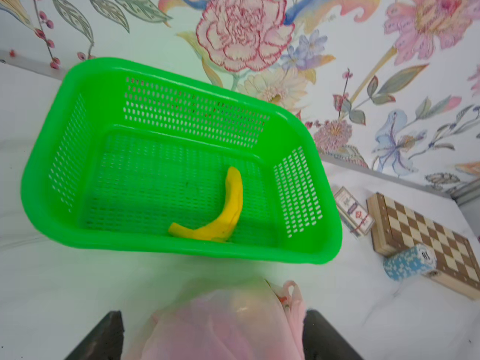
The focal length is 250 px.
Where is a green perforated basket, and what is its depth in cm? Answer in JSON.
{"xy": [144, 136], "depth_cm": 42.5}
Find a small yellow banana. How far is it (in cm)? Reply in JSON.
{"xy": [218, 231], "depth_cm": 34.5}
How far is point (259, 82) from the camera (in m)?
0.491
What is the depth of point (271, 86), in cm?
49.6
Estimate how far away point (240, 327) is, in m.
0.237
